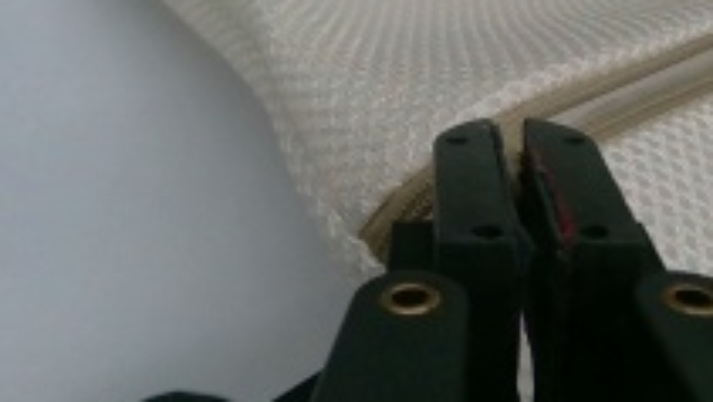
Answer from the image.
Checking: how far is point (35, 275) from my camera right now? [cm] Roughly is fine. 19 centimeters
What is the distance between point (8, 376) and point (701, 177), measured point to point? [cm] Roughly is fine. 17 centimeters
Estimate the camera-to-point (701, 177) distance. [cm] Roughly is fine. 17 centimeters
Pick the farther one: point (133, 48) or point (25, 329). Point (133, 48)
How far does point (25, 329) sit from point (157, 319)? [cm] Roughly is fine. 3 centimeters
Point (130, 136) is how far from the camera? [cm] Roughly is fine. 22 centimeters
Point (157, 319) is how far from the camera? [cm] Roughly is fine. 19 centimeters
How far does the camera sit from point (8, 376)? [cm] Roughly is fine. 18 centimeters
